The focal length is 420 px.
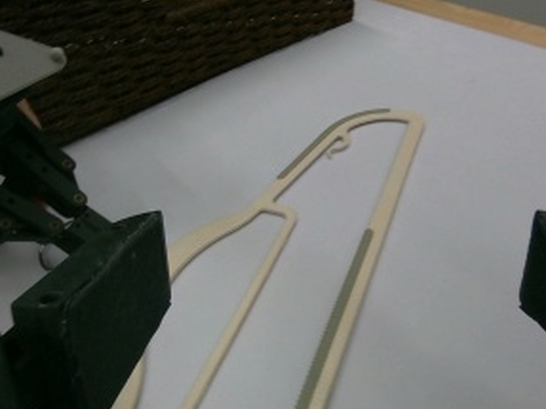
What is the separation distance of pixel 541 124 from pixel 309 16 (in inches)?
10.22

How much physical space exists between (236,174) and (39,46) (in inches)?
5.86

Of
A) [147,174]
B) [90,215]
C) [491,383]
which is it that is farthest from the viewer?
[147,174]

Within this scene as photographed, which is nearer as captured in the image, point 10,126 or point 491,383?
point 491,383

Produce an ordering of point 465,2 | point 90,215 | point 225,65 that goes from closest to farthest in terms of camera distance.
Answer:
point 90,215, point 225,65, point 465,2

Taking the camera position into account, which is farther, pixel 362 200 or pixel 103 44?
pixel 103 44

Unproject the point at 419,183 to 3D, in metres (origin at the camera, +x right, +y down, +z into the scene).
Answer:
(0.102, -0.014, 0.279)

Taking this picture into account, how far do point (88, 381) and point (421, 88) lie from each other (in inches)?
14.28

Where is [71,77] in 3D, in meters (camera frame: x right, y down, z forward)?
(-0.159, -0.101, 0.340)

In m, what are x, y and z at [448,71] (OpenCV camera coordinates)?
(0.166, -0.126, 0.377)

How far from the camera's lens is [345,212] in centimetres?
27.0

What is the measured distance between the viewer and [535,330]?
0.195 meters

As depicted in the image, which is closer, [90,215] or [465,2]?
[90,215]

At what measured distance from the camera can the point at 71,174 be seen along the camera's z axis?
0.836ft

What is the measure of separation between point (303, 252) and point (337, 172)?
3.00 inches

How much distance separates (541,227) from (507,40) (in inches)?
16.01

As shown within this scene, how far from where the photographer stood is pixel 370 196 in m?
0.277

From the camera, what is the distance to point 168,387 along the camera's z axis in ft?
0.674

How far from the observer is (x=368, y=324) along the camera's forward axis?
21.2 cm

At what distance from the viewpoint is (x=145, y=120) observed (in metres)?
0.384

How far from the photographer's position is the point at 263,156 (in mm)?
323

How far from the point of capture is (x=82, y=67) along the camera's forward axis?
13.44 inches

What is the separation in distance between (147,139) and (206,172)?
2.97 inches
